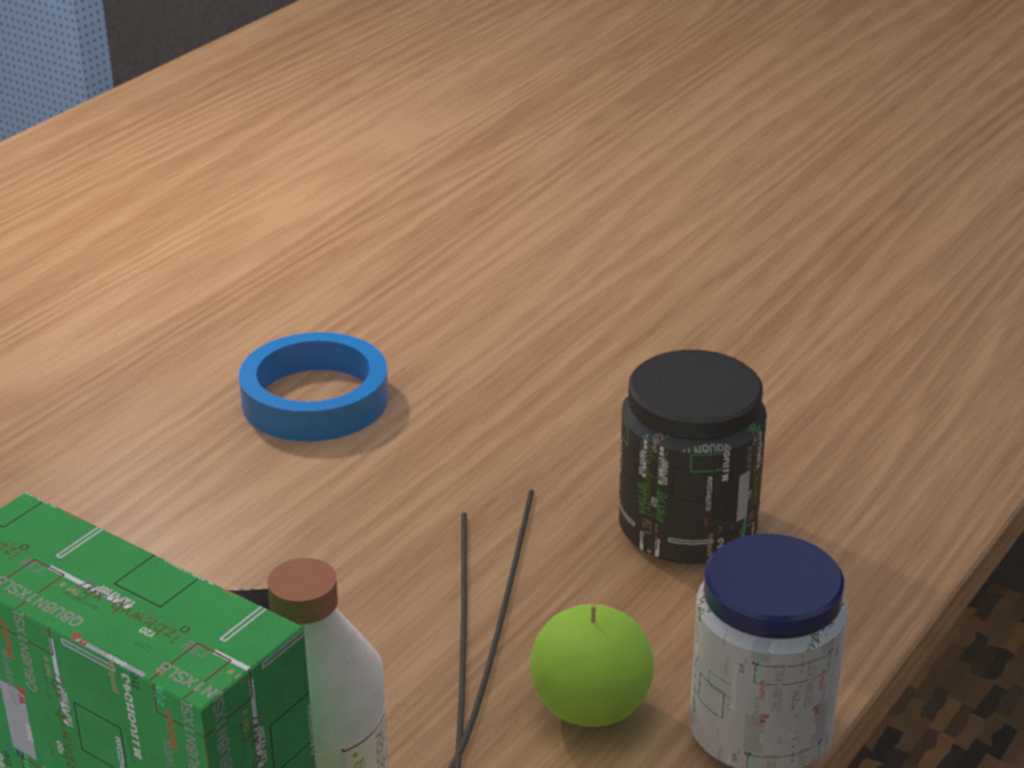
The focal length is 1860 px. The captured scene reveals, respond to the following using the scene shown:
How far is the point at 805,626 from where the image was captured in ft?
2.965

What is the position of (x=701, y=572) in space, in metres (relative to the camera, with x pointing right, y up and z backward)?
(0.112, -0.111, -1.098)

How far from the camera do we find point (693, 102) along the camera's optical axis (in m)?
1.662

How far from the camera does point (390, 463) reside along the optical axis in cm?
119.4

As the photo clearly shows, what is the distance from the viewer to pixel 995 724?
2274 mm

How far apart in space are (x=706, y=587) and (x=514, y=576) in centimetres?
19.2

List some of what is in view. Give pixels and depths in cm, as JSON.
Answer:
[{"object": "jar", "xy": [767, 652], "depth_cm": 90.7}]

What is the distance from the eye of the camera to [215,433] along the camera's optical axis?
122.4 centimetres

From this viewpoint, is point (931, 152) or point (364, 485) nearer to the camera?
point (364, 485)

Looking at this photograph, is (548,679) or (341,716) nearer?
(341,716)

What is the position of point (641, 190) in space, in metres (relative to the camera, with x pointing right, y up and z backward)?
(0.106, 0.158, -1.517)

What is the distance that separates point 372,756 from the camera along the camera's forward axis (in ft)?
2.758

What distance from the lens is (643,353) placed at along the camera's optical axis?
51.36 inches

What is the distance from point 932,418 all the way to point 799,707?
0.362 meters

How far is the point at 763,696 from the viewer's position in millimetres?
923

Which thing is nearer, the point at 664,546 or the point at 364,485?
the point at 664,546

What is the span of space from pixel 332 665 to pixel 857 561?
1.342 ft

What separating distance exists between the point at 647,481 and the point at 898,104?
27.80 inches
